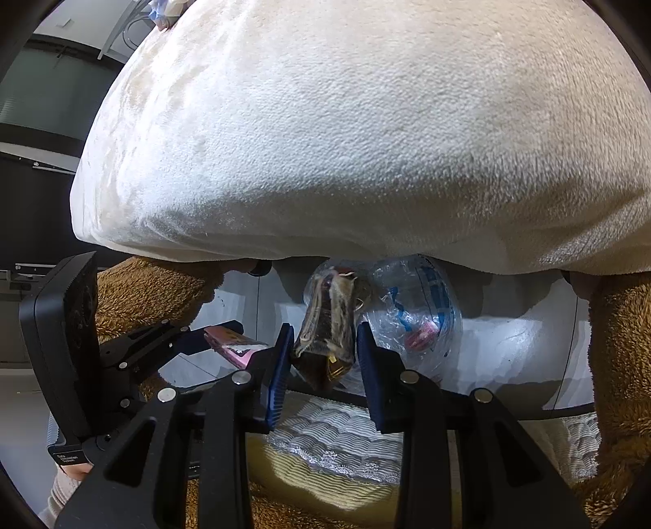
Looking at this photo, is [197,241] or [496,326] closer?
[197,241]

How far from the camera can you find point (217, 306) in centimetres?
77.2

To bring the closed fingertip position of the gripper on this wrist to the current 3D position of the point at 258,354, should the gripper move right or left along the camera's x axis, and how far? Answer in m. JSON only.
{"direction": "left", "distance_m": 0.026}

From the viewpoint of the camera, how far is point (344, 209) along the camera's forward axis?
0.094 meters

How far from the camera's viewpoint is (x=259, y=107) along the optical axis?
0.238 ft

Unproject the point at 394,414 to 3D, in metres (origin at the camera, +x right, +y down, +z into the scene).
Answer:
(0.022, 0.043, 0.063)

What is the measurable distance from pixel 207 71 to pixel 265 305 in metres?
0.625

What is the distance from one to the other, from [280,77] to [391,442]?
0.419 m

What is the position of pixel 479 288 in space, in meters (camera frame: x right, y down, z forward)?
(0.305, 0.035, 0.416)

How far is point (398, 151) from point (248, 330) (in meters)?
0.716

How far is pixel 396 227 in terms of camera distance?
0.106 metres

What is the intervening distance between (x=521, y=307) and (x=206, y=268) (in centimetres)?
58.6

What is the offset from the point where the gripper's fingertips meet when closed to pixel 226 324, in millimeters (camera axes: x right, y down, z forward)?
(-80, 8, 63)

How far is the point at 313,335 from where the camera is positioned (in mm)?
105

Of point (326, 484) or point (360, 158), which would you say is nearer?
point (360, 158)

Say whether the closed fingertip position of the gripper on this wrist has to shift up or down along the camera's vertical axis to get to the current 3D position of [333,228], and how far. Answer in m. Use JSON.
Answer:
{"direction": "up", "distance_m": 0.056}

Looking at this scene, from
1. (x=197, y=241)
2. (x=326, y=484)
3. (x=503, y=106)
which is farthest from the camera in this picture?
(x=326, y=484)

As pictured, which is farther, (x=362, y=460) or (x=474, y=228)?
(x=362, y=460)

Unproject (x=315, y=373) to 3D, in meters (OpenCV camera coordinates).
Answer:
(-0.003, 0.045, 0.103)

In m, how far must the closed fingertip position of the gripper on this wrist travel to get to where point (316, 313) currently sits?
0.021

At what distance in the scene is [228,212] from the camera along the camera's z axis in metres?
0.115

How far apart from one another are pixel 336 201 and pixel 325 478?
319 millimetres

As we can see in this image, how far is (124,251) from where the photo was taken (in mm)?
261

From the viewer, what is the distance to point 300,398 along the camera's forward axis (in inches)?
17.26

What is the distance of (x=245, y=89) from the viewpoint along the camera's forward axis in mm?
73

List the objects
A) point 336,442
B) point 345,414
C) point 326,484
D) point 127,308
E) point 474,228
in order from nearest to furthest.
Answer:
point 474,228
point 326,484
point 127,308
point 336,442
point 345,414

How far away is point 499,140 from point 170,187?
0.146m
